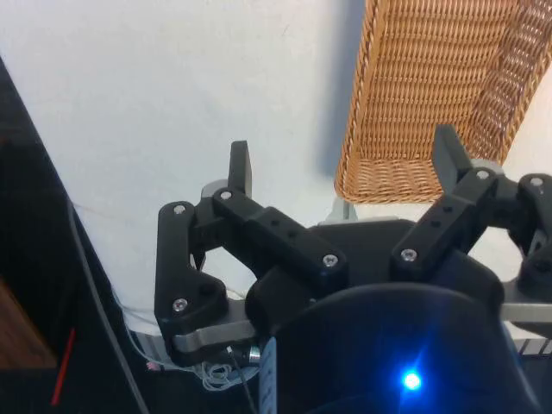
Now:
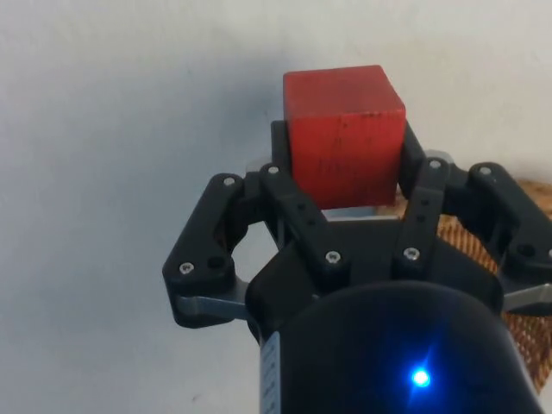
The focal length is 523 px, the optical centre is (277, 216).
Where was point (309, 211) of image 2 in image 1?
moved
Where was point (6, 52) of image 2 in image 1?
out of view
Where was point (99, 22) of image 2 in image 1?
out of view
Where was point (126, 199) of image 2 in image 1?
out of view
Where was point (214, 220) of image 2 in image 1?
moved
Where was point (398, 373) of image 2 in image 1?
on the gripper
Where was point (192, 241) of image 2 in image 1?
moved
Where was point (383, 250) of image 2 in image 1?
moved
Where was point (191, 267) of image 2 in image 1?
moved
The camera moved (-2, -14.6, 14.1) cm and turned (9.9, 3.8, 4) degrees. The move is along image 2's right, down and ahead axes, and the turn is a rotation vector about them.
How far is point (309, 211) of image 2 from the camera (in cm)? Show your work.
Same point in image 1: it moved, so can't triangulate
Estimated depth ~ 15.5 cm
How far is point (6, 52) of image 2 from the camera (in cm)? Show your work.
Same point in image 1: out of view, so can't triangulate
Estimated depth ~ 31.3 cm
